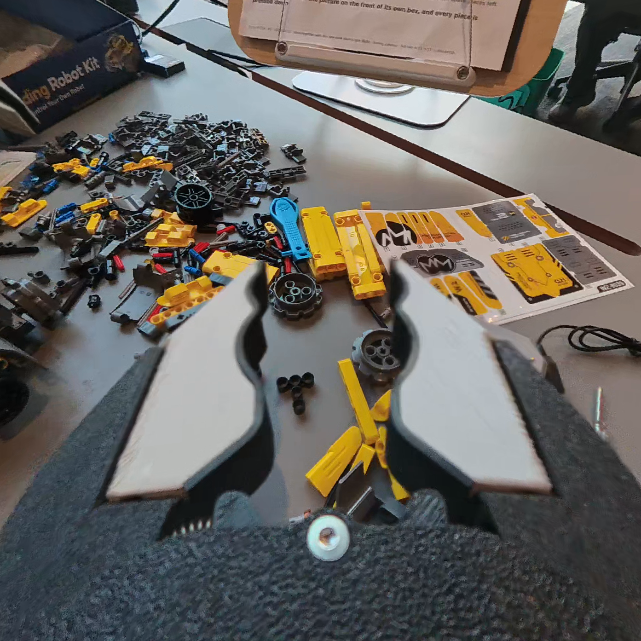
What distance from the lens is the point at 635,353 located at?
24.5 centimetres

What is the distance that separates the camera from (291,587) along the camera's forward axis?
49 mm

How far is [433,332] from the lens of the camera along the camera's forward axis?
97mm

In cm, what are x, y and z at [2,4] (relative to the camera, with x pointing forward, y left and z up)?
(36.0, 31.6, 31.5)

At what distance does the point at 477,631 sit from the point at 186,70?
0.663m

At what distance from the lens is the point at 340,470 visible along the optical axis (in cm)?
20.3

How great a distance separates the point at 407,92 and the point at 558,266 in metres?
0.328

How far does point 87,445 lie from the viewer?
71 mm

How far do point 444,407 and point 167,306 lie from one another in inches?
9.17

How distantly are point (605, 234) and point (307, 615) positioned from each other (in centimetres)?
39.3

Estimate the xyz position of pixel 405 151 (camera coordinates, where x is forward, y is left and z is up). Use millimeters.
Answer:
(400, -95, 190)

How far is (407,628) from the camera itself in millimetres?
45

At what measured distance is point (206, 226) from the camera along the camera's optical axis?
12.74 inches

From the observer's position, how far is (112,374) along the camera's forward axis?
0.245m

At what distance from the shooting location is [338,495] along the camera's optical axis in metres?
0.182

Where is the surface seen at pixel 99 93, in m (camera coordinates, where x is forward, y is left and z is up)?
(0.468, 0.284, 0.294)
